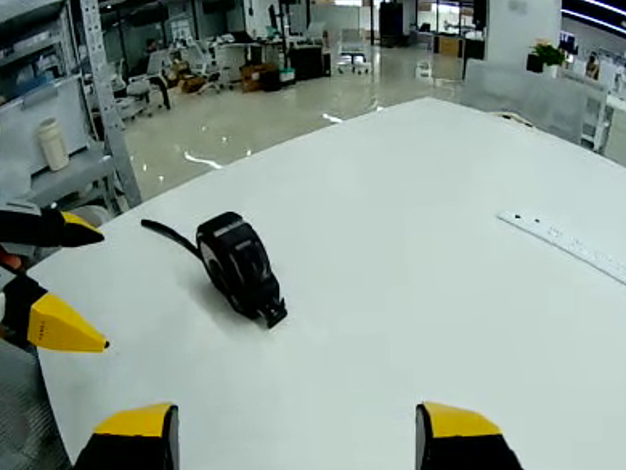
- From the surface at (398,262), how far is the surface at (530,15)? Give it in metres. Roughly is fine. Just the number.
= 6.01
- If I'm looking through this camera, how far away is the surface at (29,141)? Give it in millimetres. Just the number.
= 734
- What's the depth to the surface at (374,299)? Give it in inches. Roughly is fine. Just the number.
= 13
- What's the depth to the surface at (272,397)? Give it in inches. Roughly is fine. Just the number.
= 10
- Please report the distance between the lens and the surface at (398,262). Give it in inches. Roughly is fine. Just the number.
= 15
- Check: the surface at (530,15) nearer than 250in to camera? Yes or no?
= yes
